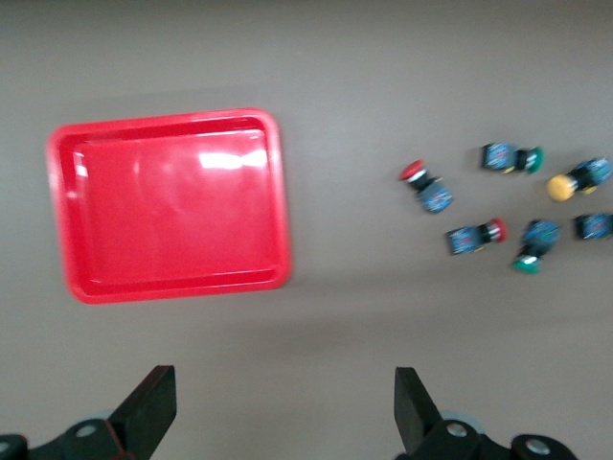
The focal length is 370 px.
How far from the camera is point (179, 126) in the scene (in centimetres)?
53.4

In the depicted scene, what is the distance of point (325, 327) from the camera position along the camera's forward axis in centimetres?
58.3

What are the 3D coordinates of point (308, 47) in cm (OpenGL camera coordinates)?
(-0.1, 27.5, -54.5)

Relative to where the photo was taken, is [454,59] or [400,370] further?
[454,59]

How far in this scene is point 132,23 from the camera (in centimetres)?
54.1

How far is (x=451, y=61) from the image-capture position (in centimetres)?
54.7

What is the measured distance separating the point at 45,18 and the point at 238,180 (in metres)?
0.36

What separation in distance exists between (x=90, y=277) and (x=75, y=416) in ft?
0.77

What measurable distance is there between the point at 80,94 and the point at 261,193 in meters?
0.31

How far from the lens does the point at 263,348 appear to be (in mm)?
585

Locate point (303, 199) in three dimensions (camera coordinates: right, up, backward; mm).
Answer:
(-10, 52, -565)

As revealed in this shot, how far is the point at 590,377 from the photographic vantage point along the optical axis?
59.2cm

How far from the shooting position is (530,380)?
592 millimetres

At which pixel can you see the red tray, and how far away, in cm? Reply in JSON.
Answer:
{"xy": [169, 206], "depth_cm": 56.4}

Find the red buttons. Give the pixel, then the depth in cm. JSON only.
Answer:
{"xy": [425, 187], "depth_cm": 54.3}

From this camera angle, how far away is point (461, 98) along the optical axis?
55.2cm

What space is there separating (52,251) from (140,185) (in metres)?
0.17

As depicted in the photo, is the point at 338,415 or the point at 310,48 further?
the point at 338,415

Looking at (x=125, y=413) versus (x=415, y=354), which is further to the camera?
(x=415, y=354)
